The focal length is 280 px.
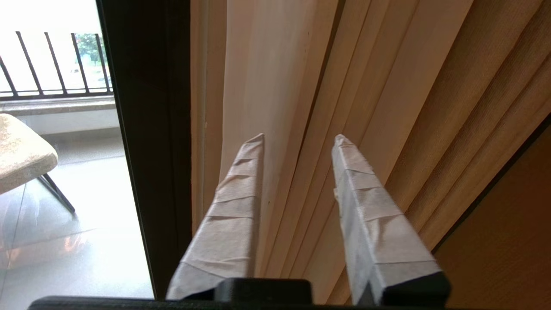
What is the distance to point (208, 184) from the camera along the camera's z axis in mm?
531

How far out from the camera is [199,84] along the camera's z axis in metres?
0.501
